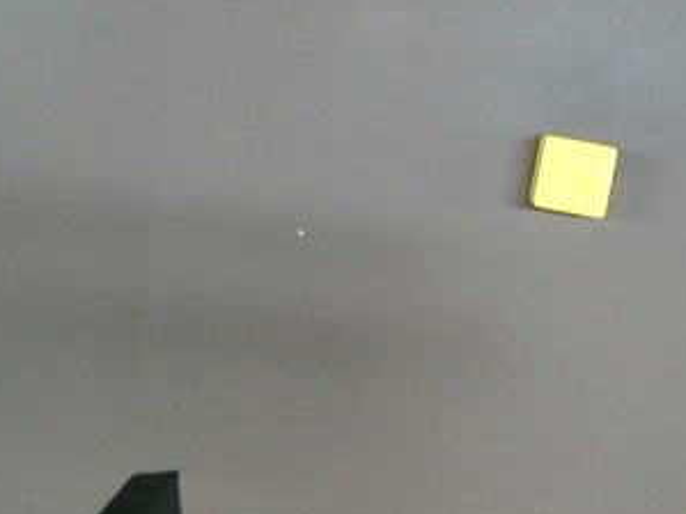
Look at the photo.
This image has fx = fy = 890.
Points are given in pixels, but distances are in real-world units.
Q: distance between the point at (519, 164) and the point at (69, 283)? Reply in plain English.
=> Straight-line distance, the point at (519, 164) to the point at (69, 283): 0.339 m.
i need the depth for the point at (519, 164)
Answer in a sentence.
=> In camera coordinates, the point at (519, 164) has a depth of 0.630 m.
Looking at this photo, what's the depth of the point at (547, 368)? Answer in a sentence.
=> The distance from the camera to the point at (547, 368) is 0.650 m.
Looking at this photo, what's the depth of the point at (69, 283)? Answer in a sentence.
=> Seen from the camera, the point at (69, 283) lies at a depth of 0.696 m.
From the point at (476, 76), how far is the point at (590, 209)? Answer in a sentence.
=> The distance separating the point at (476, 76) and the point at (590, 209) is roughly 0.128 m.
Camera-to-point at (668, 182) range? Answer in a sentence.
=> The point at (668, 182) is at a depth of 0.615 m.
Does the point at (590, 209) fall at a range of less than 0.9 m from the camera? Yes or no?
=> Yes.
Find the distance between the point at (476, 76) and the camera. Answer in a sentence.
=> Relative to the camera, the point at (476, 76) sits at a depth of 0.626 m.
